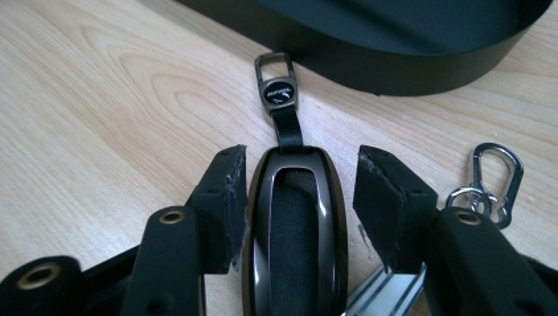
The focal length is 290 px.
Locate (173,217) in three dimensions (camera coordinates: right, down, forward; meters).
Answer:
(-0.025, 0.014, 0.069)

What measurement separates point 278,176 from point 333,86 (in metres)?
0.08

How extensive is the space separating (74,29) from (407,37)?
8.57 inches

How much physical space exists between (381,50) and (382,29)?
0.05m

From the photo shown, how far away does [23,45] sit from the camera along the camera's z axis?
19.1cm

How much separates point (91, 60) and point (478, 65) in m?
0.22

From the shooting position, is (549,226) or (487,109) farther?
(487,109)

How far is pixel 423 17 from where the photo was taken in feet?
0.57

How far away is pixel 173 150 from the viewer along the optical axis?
148 millimetres

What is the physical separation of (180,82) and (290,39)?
68 mm

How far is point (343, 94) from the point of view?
15.7cm

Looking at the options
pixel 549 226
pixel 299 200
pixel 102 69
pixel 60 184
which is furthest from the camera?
pixel 102 69

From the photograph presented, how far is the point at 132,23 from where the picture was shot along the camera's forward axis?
0.634ft

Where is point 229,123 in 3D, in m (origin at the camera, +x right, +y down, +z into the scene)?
(-0.026, -0.018, 0.153)

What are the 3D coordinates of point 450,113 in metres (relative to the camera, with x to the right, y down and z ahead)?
(0.089, -0.023, 0.148)

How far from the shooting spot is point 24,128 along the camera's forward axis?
160 millimetres

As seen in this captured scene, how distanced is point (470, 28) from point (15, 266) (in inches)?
10.44

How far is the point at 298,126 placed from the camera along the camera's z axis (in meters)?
0.13

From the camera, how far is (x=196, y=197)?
0.07 meters

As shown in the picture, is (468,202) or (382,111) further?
(382,111)

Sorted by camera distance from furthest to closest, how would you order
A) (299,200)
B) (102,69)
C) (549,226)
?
(102,69) > (549,226) > (299,200)

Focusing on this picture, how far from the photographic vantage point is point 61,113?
0.16 m
